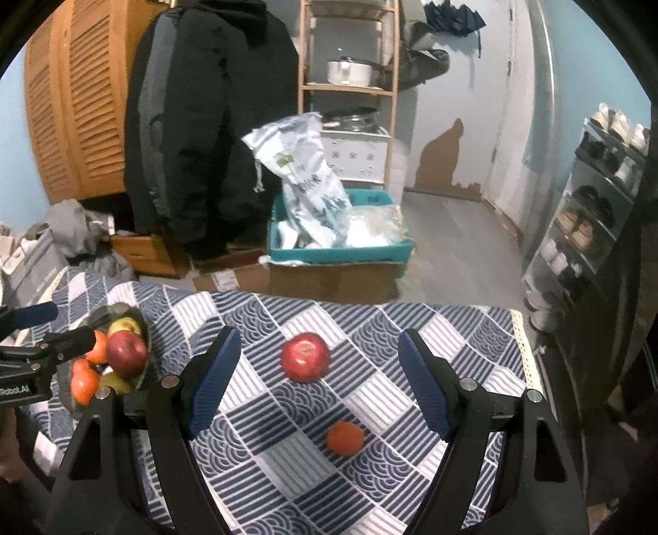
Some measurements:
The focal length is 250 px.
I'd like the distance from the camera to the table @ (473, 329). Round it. 38cm
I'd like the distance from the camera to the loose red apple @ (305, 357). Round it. 31cm
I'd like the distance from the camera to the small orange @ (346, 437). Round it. 25cm
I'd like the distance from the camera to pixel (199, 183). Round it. 59cm
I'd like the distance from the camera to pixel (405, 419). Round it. 29cm
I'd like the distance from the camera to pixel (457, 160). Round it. 145cm
